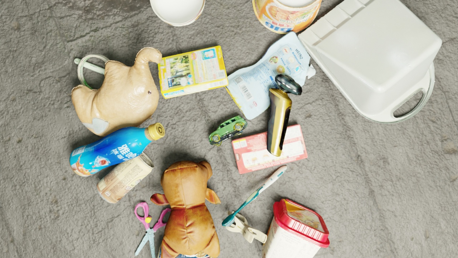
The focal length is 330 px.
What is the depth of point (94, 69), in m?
0.697
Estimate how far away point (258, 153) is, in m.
0.701
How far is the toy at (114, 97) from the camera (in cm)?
66.8
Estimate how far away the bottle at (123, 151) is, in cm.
66.1
